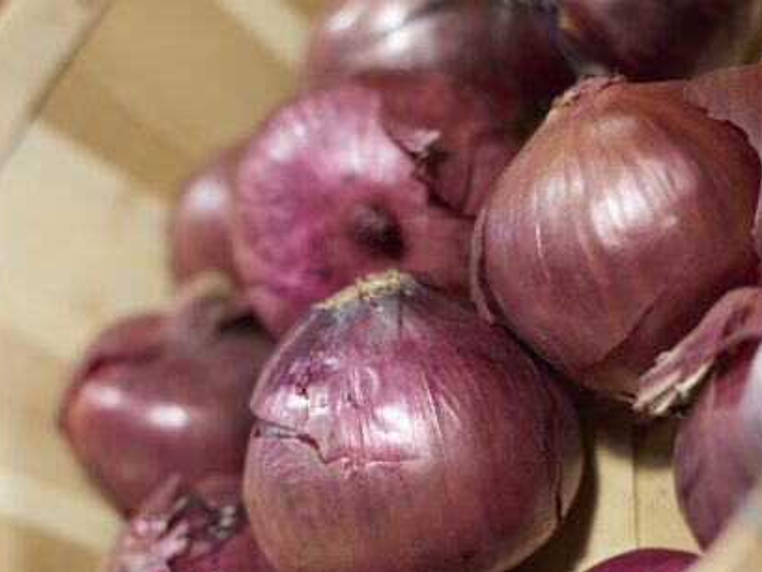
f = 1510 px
what depth is the purple onion near x=404, y=447 at
a: 357 mm
b: 199 mm
c: 640 mm
=> a
